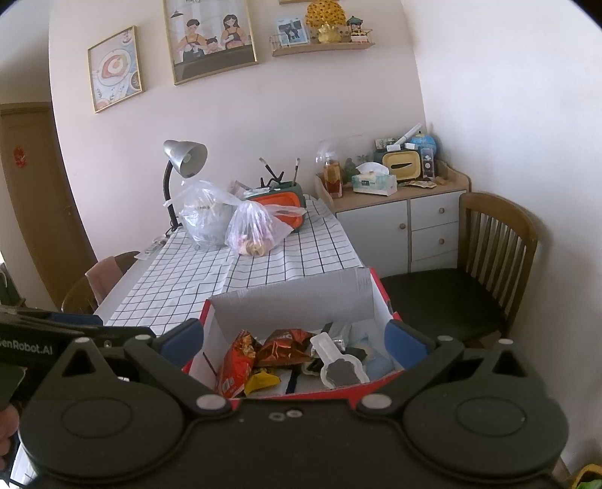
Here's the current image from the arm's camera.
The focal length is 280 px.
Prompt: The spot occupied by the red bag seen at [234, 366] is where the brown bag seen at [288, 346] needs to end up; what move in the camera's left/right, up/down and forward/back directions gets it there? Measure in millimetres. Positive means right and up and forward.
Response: (-70, -19, -38)

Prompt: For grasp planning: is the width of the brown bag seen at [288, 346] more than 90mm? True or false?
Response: false

